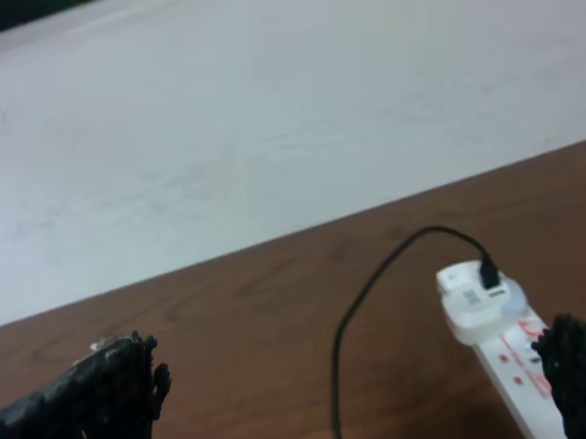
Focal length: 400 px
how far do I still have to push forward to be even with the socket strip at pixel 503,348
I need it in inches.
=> 7.6 inches.
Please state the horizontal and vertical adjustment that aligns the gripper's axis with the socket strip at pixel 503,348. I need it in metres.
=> Right: 0.145 metres; down: 0.174 metres.
